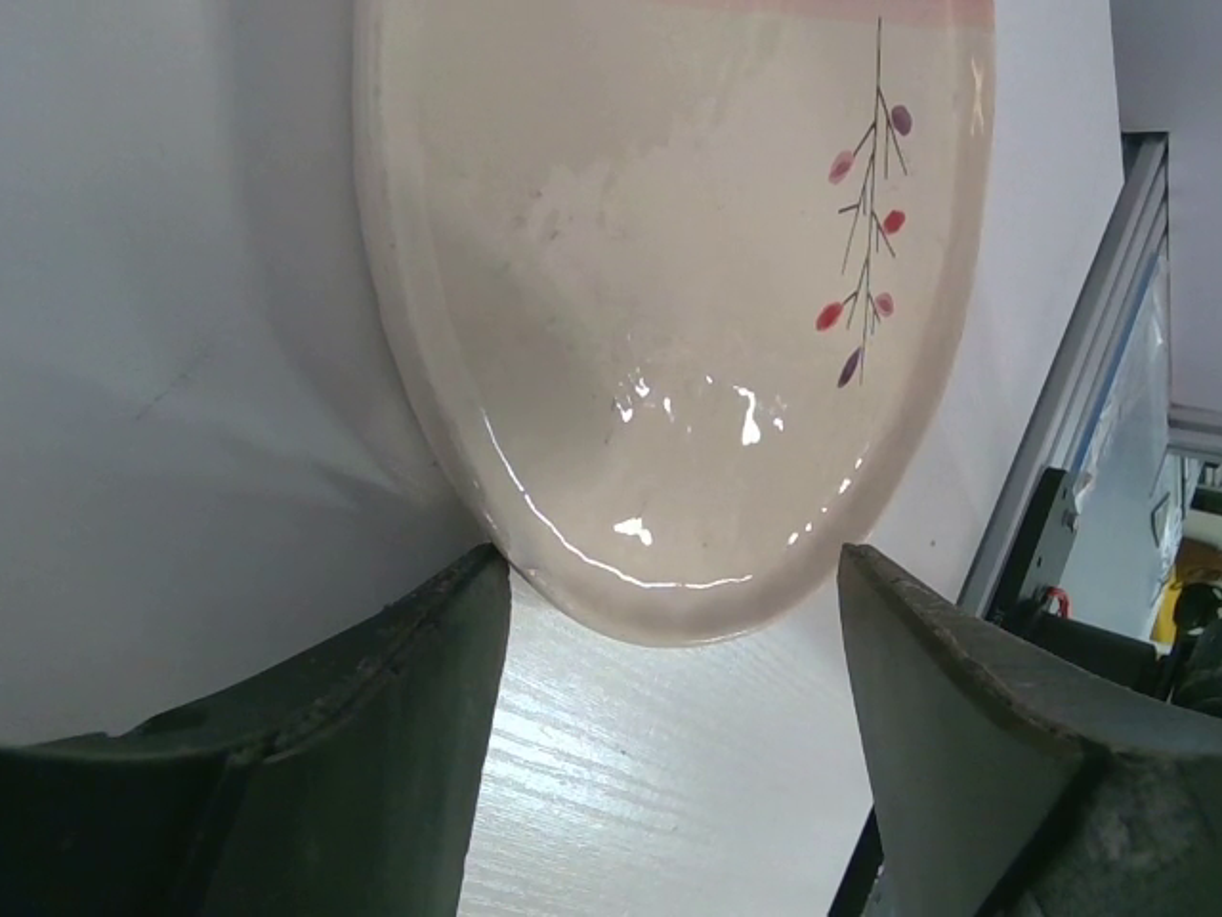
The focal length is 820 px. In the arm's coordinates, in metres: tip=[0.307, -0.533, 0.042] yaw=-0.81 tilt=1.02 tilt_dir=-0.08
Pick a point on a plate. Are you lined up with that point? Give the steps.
Plate: pixel (673, 176)
Spot straight below the gripper: (601, 537)
Error right in the image ≈ 0.020 m
Error up in the image ≈ 0.068 m
Image right, in the arm's axes = (cos(yaw), sin(yaw)) = (cos(-0.81), sin(-0.81)) = (0.689, -0.724)
Image up, in the arm's axes = (-sin(yaw), cos(yaw)) = (0.724, 0.689)
Move = error right × image right + error up × image up = 0.020 × (0.689, -0.724) + 0.068 × (0.724, 0.689) = (0.063, 0.032) m
New position = tip + move = (0.307, -0.533) + (0.063, 0.032) = (0.370, -0.501) m
Length of the move = √(0.063² + 0.032²) = 0.071 m
Lined up (within 0.02 m)? 0.071 ≥ 0.02, so no
